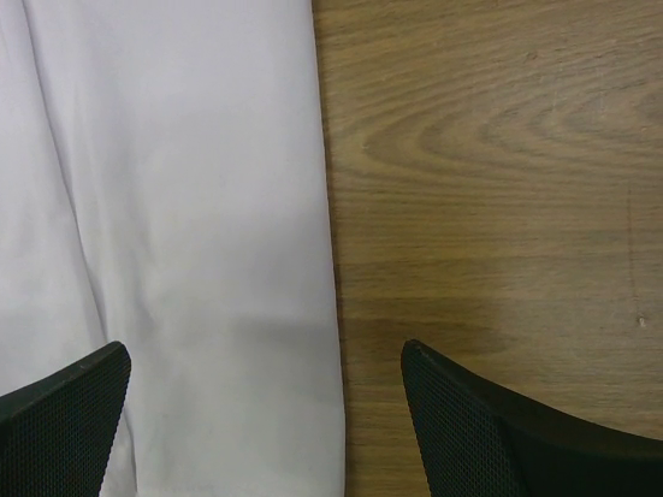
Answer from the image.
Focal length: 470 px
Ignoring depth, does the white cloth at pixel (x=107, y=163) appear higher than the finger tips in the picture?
Yes.

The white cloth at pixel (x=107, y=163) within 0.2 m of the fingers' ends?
Yes.

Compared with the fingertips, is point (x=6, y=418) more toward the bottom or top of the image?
Bottom.

